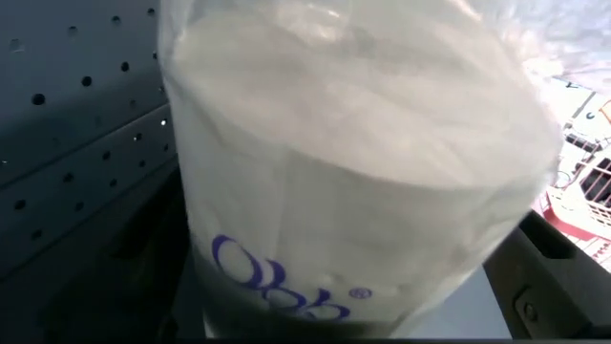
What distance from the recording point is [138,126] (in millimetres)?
214

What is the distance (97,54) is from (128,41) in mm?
21

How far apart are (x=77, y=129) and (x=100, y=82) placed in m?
0.03

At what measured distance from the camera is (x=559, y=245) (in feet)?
0.27

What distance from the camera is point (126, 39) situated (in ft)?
0.59

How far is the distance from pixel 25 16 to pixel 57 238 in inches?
4.81

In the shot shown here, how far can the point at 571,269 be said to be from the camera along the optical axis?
76 millimetres

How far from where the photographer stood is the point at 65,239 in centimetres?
19.0

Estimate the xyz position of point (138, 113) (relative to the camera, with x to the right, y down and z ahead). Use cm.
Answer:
(-11.3, -4.4, 21.0)

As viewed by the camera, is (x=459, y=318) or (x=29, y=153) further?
(x=459, y=318)

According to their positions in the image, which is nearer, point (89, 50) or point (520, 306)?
point (520, 306)

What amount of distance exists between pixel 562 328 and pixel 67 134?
0.22m

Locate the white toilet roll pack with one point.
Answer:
(353,172)

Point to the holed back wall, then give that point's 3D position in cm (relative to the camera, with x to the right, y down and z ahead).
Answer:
[66,143], at (-13.2, -1.9, 17.0)

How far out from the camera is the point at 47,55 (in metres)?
0.14

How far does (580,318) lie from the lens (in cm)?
6.7

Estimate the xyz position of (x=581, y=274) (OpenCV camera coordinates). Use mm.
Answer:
(66, 23, 75)

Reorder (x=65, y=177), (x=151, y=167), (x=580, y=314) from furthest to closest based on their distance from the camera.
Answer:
(x=151, y=167)
(x=65, y=177)
(x=580, y=314)

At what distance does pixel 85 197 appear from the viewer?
0.639 ft
